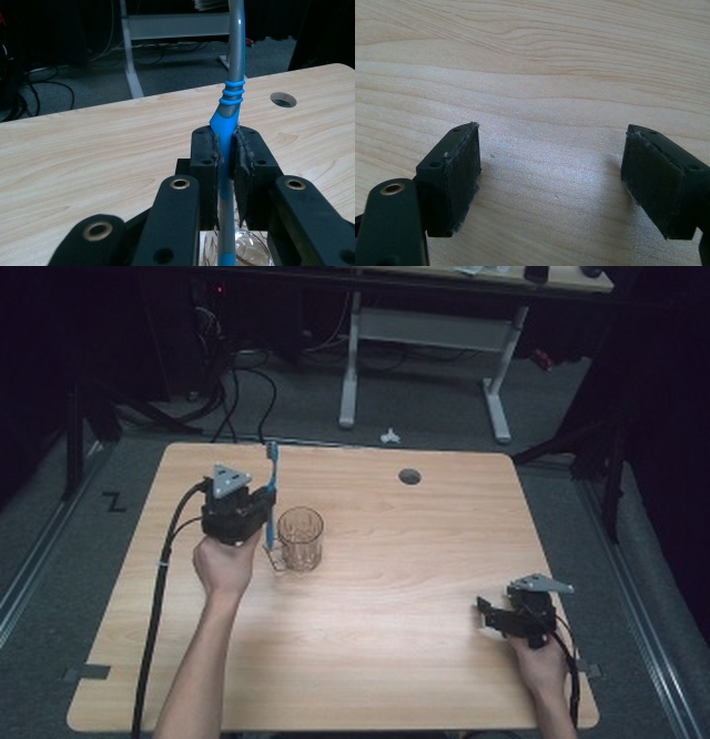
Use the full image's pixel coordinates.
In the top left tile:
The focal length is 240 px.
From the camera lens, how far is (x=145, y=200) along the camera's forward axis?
284mm

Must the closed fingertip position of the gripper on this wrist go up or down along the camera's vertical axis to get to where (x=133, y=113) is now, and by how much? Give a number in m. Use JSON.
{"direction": "up", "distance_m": 0.039}

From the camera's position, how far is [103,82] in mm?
1668

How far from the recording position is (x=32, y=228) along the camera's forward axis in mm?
260

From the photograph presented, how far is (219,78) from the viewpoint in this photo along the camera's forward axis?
1.75 meters

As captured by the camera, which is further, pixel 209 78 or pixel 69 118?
pixel 209 78

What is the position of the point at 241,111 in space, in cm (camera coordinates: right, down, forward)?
(11.0, -3.7, 40.5)

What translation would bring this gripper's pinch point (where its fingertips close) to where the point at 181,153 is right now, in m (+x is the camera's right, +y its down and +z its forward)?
(-0.014, 0.021, 0.224)

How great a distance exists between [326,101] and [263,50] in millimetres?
1935

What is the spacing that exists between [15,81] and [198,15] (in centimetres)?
117.0

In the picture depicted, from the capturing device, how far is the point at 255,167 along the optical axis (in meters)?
0.07

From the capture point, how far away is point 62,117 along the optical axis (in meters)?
0.39

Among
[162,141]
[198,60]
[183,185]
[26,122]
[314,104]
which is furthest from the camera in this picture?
[198,60]

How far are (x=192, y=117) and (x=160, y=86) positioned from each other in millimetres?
1284

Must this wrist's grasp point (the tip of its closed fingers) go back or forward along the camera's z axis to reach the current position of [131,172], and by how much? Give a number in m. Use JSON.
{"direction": "forward", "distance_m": 0.200}

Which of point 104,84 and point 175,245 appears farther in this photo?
point 104,84

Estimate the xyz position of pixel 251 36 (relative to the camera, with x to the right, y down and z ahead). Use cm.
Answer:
(70.4, -92.7, 223.7)

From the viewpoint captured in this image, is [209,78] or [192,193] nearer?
[192,193]

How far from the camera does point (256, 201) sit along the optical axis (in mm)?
77

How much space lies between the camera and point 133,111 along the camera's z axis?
39.9cm

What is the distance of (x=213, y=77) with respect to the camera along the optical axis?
175.9cm

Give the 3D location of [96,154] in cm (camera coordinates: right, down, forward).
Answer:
(-10.8, 2.9, 33.2)

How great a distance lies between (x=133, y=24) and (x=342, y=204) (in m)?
1.55

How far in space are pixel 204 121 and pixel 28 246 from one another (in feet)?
0.88

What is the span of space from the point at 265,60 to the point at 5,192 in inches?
82.50

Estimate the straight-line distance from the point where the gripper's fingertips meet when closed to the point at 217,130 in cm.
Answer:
1.0

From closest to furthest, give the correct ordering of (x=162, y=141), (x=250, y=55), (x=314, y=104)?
(x=162, y=141) < (x=314, y=104) < (x=250, y=55)
